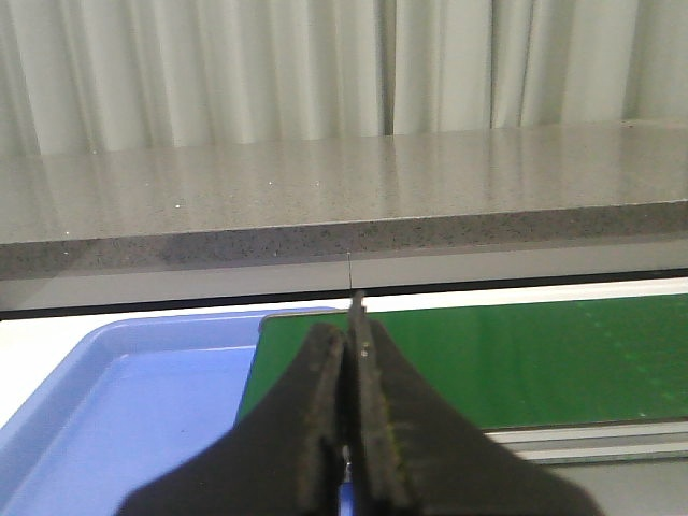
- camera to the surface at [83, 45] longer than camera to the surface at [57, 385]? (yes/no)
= yes
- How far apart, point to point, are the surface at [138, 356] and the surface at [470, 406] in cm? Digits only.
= 35
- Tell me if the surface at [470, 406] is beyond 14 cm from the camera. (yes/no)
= yes
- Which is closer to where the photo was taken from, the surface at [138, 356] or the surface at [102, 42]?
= surface at [138, 356]
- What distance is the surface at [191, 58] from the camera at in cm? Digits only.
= 113
